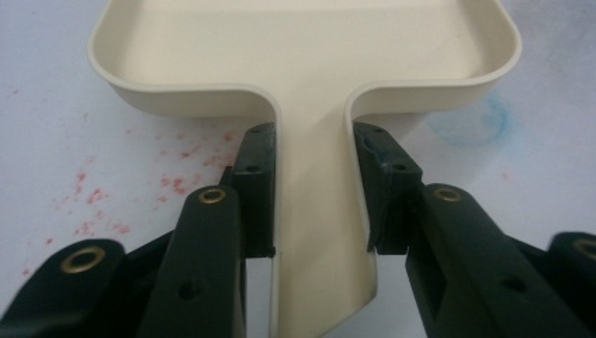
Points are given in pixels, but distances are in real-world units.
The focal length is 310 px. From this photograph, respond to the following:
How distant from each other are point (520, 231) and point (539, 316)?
0.125 m

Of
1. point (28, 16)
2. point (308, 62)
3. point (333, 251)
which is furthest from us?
point (28, 16)

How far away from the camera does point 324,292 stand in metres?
0.092

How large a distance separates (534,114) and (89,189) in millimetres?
241

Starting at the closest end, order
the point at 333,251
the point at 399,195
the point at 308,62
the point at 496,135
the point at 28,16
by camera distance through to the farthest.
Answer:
the point at 399,195, the point at 333,251, the point at 308,62, the point at 496,135, the point at 28,16

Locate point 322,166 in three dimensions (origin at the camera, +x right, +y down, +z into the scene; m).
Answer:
(0.009, -0.001, 0.109)

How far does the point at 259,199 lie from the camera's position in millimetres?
77

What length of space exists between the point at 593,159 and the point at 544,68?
56 mm

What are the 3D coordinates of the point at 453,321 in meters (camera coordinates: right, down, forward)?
(0.029, 0.029, 0.056)

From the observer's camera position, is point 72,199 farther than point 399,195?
Yes

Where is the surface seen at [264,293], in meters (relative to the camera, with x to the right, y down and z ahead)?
(-0.014, 0.057, 0.138)

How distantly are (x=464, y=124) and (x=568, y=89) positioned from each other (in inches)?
2.54

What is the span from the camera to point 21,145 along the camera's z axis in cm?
16.5

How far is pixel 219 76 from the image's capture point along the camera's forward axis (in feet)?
0.444

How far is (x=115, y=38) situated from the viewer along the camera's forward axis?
0.127 m

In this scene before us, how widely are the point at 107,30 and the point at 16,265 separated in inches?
4.76

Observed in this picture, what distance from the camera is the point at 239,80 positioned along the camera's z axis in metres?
0.135

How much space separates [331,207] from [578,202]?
5.39 inches

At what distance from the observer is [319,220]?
0.101 meters

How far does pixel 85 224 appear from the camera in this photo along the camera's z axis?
0.151 metres

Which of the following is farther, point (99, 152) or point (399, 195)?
point (99, 152)

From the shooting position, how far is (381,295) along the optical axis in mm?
139

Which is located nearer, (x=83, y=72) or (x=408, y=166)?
(x=408, y=166)
